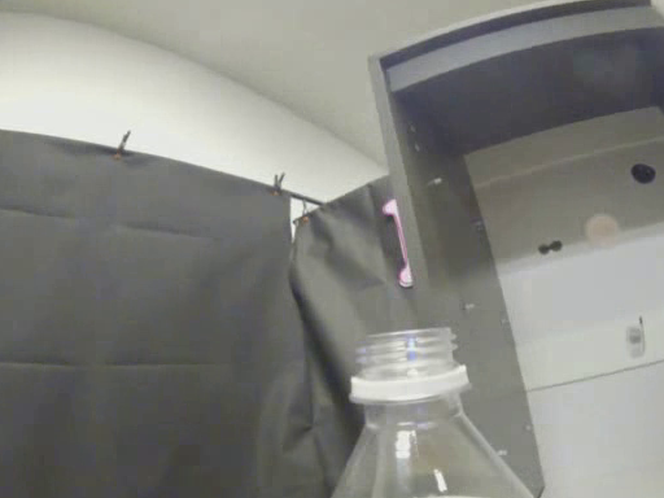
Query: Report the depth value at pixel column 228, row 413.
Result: Roughly 38 in from the viewpoint.
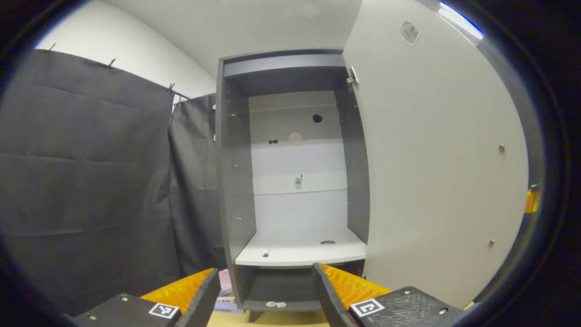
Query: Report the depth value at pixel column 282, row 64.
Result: Roughly 20 in from the viewpoint.
